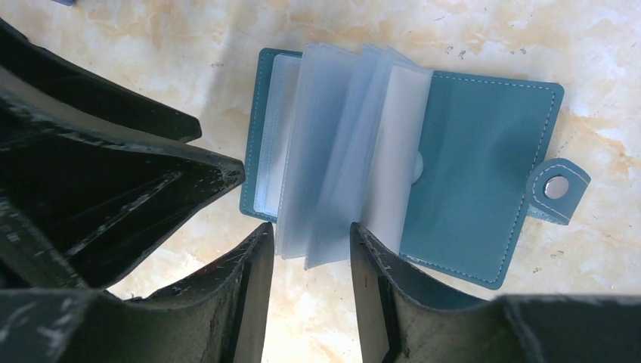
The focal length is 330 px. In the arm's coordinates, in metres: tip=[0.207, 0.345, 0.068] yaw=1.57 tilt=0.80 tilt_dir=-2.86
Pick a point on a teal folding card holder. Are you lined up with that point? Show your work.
Teal folding card holder: pixel (484, 174)
Spot straight below the gripper: (311, 228)
Gap right in the picture ~ 0.077 m
Gap up in the picture ~ 0.025 m
Picture right, in the arm's axes = (cos(yaw), sin(yaw)) = (cos(1.57), sin(1.57)) = (0.001, 1.000)
Picture up, in the arm's axes = (-sin(yaw), cos(yaw)) = (-1.000, 0.001)
Move = gap right * picture right + gap up * picture up = 0.077 * (0.001, 1.000) + 0.025 * (-1.000, 0.001) = (-0.025, 0.077) m
New position = tip + move = (0.207, 0.345) + (-0.025, 0.077) = (0.182, 0.422) m
Length of the move = sqrt((-0.025)**2 + 0.077**2) = 0.081 m
Lined up (within 0.02 m)? 0.081 >= 0.02, so no
